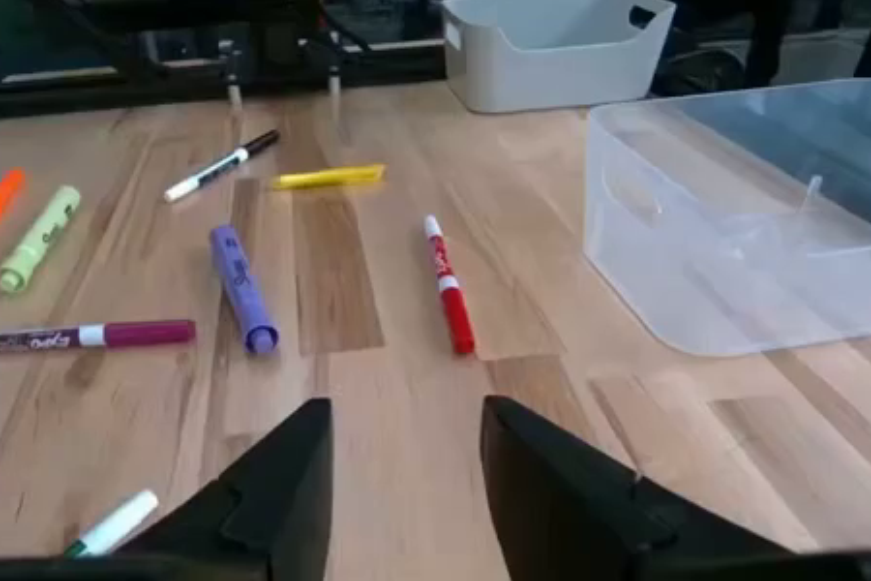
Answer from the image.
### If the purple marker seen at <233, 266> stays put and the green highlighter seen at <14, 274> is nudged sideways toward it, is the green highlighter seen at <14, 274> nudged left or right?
Right

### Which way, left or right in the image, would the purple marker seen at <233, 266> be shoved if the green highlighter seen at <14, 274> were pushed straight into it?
Right

